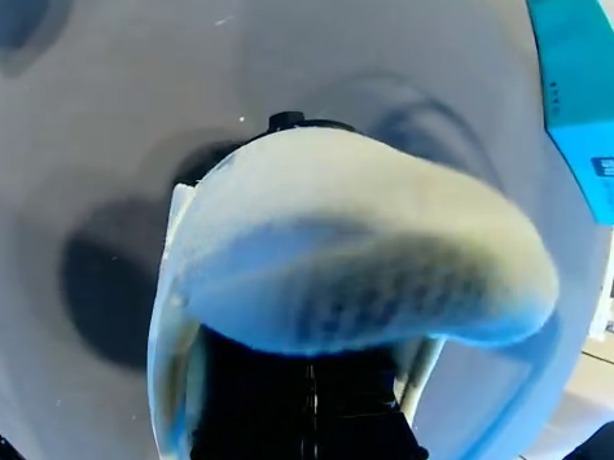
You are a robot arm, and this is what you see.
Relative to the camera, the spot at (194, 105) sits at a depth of 11.4 cm.
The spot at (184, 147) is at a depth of 11.5 cm.
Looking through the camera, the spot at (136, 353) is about 11.6 cm away.
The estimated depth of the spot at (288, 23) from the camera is 12.1 cm.
